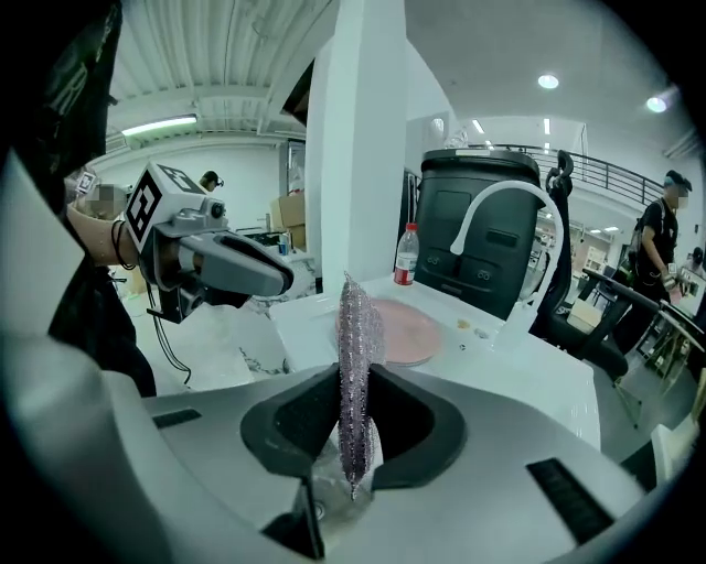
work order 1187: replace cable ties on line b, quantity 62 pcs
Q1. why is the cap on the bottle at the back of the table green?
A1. it's not green, the bottle's cap is red.

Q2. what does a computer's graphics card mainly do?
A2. it renders the images and video that get shown on the screen.

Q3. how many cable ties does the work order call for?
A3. it calls for 62 pcs.

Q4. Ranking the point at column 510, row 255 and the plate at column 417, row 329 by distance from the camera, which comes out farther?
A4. The point at column 510, row 255

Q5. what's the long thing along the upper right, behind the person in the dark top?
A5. it's a dark metal railing on an upper level.

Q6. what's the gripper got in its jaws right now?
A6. a bumpy, spiky purplish-grey object

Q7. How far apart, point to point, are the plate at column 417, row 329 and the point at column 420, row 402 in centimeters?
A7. 37.0 centimeters

